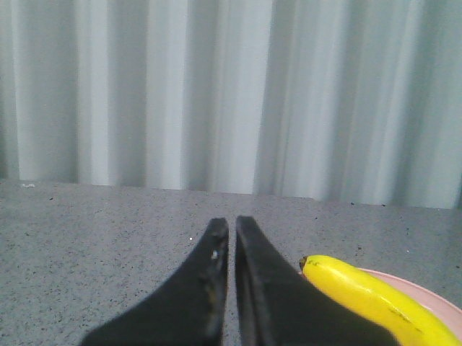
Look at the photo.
Distance from the claw tips to the banana is estimated at 28.4 centimetres.
The plate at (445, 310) lies roughly 36.3 centimetres from the fingertips.
